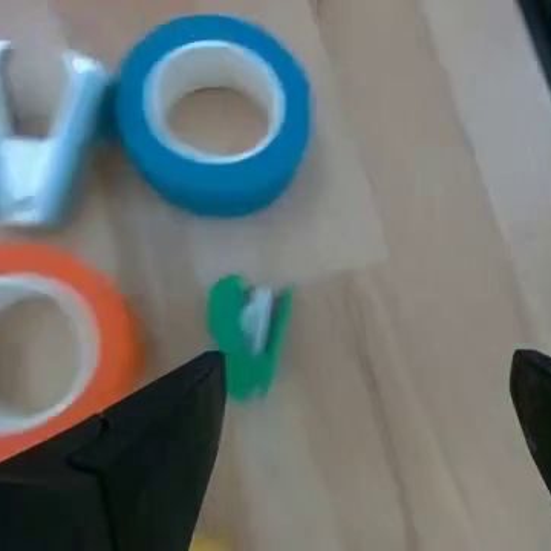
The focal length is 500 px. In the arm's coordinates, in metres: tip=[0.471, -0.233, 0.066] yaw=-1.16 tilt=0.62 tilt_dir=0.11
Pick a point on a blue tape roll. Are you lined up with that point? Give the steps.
Blue tape roll: pixel (213, 110)
Where the gripper would land if it went straight down: (317, 378)
Error right in the picture ≈ -0.038 m
Error up in the picture ≈ 0.093 m
Picture right, in the arm's axes = (cos(yaw), sin(yaw)) = (cos(-1.16), sin(-1.16)) = (0.399, -0.917)
Picture up, in the arm's axes = (-sin(yaw), cos(yaw)) = (0.917, 0.399)
Move = error right × picture right + error up × picture up = -0.038 × (0.399, -0.917) + 0.093 × (0.917, 0.399) = (0.070, 0.072) m
Target = tip + move = (0.471, -0.233) + (0.070, 0.072) = (0.541, -0.161) m
Length of the move = √(0.070² + 0.072²) = 0.100 m
Lined up (within 0.02 m)? 0.100 ≥ 0.02, so no
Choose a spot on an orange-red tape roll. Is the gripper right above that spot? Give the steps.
Orange-red tape roll: pixel (11, 352)
Where the gripper would land if it went straight down: (317, 378)
Error right in the picture ≈ -0.094 m
Error up in the picture ≈ 0.007 m
Picture right, in the arm's axes = (cos(yaw), sin(yaw)) = (cos(-1.16), sin(-1.16)) = (0.399, -0.917)
Picture up, in the arm's axes = (-sin(yaw), cos(yaw)) = (0.917, 0.399)
Move = error right × picture right + error up × picture up = -0.094 × (0.399, -0.917) + 0.007 × (0.917, 0.399) = (-0.031, 0.089) m
Target = tip + move = (0.471, -0.233) + (-0.031, 0.089) = (0.440, -0.144) m
Length of the move = √((-0.031)² + 0.089²) = 0.094 m
Lined up (within 0.02 m)? 0.094 ≥ 0.02, so no
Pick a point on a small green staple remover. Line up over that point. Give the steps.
Small green staple remover: pixel (248, 337)
Where the gripper would land if it went straight down: (317, 378)
Error right in the picture ≈ -0.023 m
Error up in the picture ≈ 0.011 m
Picture right, in the arm's axes = (cos(yaw), sin(yaw)) = (cos(-1.16), sin(-1.16)) = (0.399, -0.917)
Picture up, in the arm's axes = (-sin(yaw), cos(yaw)) = (0.917, 0.399)
Move = error right × picture right + error up × picture up = -0.023 × (0.399, -0.917) + 0.011 × (0.917, 0.399) = (0.001, 0.025) m
Target = tip + move = (0.471, -0.233) + (0.001, 0.025) = (0.472, -0.208) m
Length of the move = √(0.001² + 0.025²) = 0.025 m
Lined up to begin with (within 0.02 m)? 0.025 ≥ 0.02, so no
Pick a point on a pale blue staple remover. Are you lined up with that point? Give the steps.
Pale blue staple remover: pixel (22, 164)
Where the gripper would land if it went straight down: (317, 378)
Error right in the picture ≈ -0.093 m
Error up in the picture ≈ 0.062 m
Picture right, in the arm's axes = (cos(yaw), sin(yaw)) = (cos(-1.16), sin(-1.16)) = (0.399, -0.917)
Picture up, in the arm's axes = (-sin(yaw), cos(yaw)) = (0.917, 0.399)
Move = error right × picture right + error up × picture up = -0.093 × (0.399, -0.917) + 0.062 × (0.917, 0.399) = (0.020, 0.110) m
Target = tip + move = (0.471, -0.233) + (0.020, 0.110) = (0.491, -0.123) m
Length of the move = √(0.020² + 0.110²) = 0.112 m
Lined up (within 0.02 m)? 0.112 ≥ 0.02, so no
